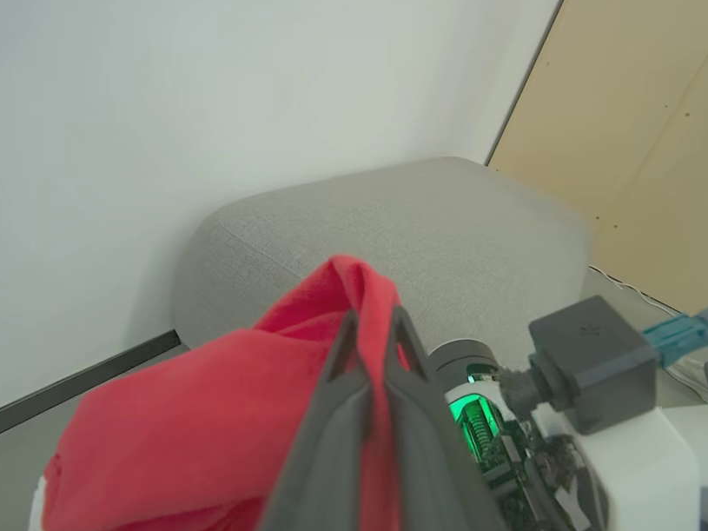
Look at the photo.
> Does the point at column 441, row 137 lie farther from the camera than the seat at column 393, row 226? (yes/no)
Yes
> How far from the camera would you say the point at column 43, row 85 is? Use cm. Digits only.
42.5
> Could you tell me how far apart the seat at column 393, row 226 and the point at column 40, row 339 really are? Use cm. Digits only.
51.7
> Work out how far the point at column 202, row 288 is from the camera's viewpoint. Use cm. Digits only.
62.4
> Please report the distance between the lens and the point at column 426, row 216. Use cm. Digits only.
74.9
> Would you say the point at column 40, row 339 is behind the point at column 29, row 111, depth-wise, from the camera's view? (yes/no)
Yes
> How far is the point at column 29, row 111 away from the point at column 202, row 288? Use cm. Digits only.
28.9
> how far away is the point at column 637, row 165 from the camera in this shot
Use cm. Digits only.
152.1
